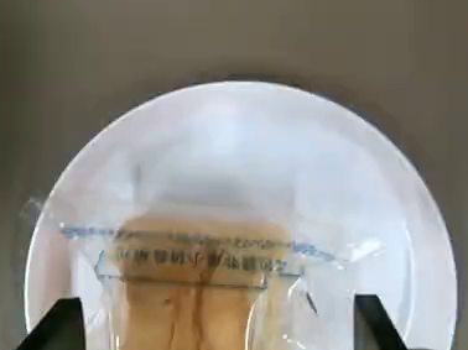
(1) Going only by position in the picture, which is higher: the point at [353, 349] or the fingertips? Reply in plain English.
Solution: In the picture, the fingertips appear higher than the point at [353, 349].
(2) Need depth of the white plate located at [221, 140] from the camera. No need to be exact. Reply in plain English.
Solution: From the viewpoint of this photo, the white plate is 22 cm away.
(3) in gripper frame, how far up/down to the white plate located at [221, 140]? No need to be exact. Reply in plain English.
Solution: The up/down offset of the white plate located at [221, 140] from the tool axis, in the gripper frame, is 4 cm up.
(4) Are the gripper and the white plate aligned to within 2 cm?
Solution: no
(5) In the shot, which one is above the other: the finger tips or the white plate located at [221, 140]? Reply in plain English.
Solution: In the shot, the white plate located at [221, 140] is above the finger tips.
